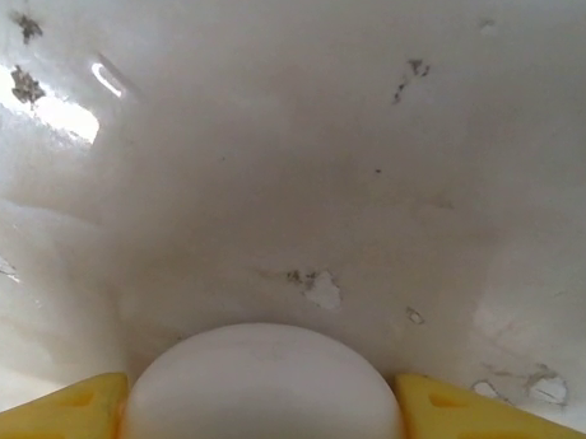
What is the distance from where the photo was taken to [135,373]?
0.09 metres

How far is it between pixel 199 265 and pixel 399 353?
39mm

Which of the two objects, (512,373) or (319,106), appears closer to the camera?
(319,106)

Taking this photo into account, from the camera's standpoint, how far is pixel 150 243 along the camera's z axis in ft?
0.26

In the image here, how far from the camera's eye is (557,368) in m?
0.09

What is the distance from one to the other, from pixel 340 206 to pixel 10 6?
0.170ft

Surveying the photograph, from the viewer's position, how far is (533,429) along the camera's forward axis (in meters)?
0.07

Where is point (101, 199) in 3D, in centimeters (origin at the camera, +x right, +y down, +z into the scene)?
(-2.9, -0.3, 7.4)

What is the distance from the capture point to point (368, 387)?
80 mm

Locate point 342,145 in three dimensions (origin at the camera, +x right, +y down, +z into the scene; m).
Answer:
(0.007, -0.010, 0.070)

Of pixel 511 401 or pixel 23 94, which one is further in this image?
pixel 511 401

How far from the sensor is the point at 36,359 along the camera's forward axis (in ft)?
0.30

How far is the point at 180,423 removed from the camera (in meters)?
0.07

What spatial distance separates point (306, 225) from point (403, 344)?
3.0 cm

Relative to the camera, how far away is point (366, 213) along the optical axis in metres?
0.08

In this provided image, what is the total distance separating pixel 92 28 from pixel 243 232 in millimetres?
36

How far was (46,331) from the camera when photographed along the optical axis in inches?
3.46

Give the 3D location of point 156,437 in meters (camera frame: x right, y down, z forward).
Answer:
(-0.021, 0.033, 0.075)

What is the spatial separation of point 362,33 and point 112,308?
2.36 inches
